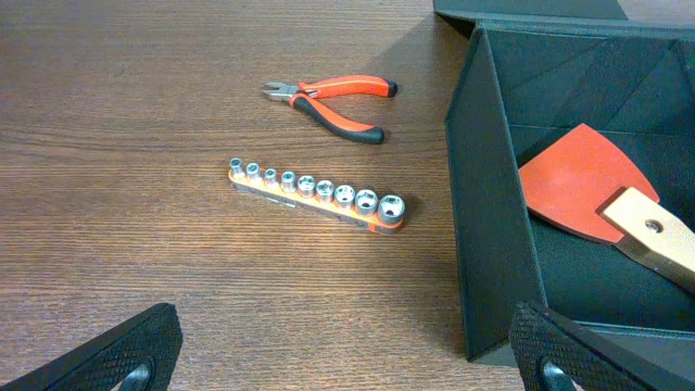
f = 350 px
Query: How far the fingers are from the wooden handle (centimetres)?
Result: The wooden handle is 21 cm away.
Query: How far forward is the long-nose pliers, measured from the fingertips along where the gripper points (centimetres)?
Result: About 22 cm.
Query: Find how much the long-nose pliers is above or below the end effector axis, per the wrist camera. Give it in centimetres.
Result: 2 cm up.
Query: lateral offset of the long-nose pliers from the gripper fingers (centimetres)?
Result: Something like 4 cm to the left.
